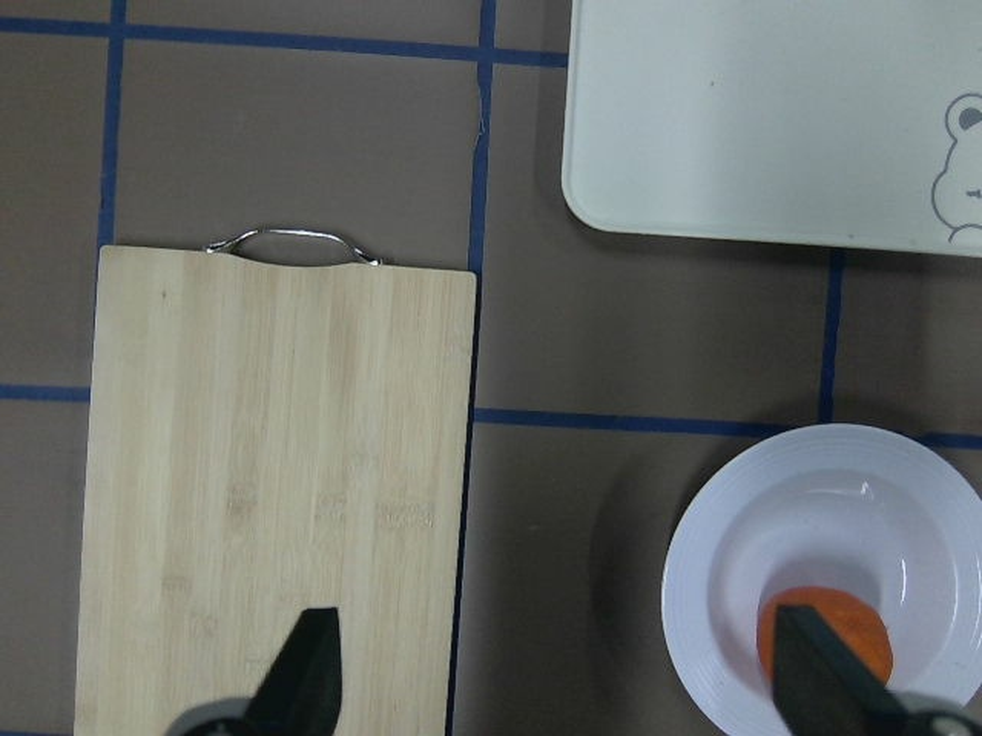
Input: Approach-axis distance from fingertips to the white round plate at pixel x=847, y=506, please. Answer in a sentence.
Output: Moving straight along its axis, the tool tip reaches the level of the white round plate after 12.2 in.
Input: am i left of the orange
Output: yes
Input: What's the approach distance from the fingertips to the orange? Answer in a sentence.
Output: The forward distance from the fingertips along the gripper's axis to the orange is 9.9 in.
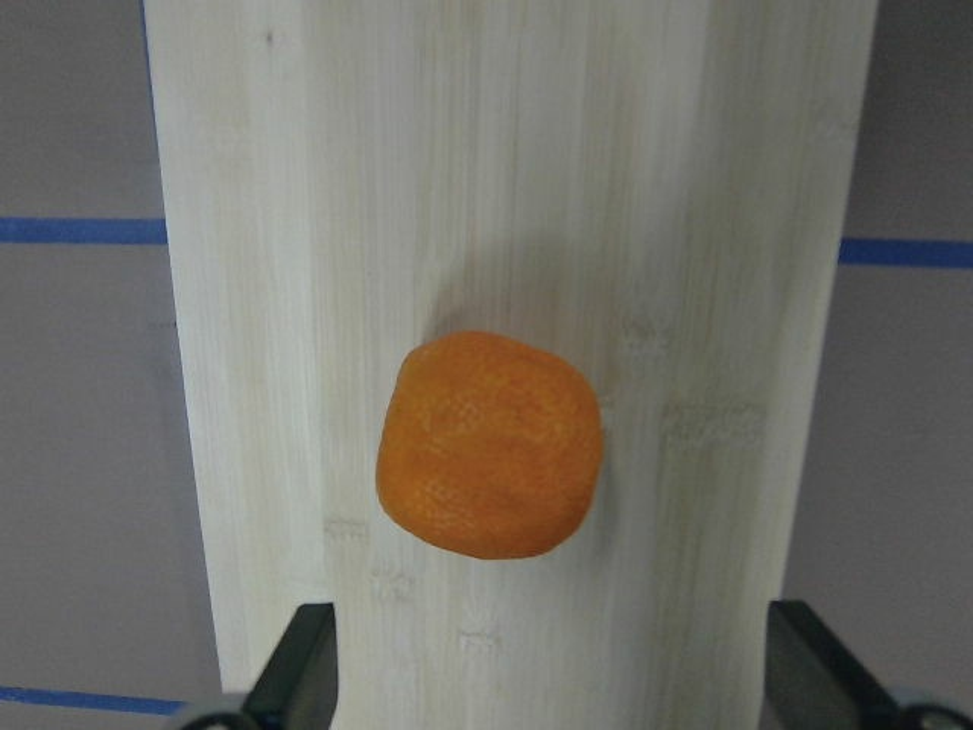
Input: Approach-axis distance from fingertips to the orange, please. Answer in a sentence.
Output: Moving straight along its axis, the tool tip reaches the level of the orange after 2.0 in.
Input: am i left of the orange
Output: no
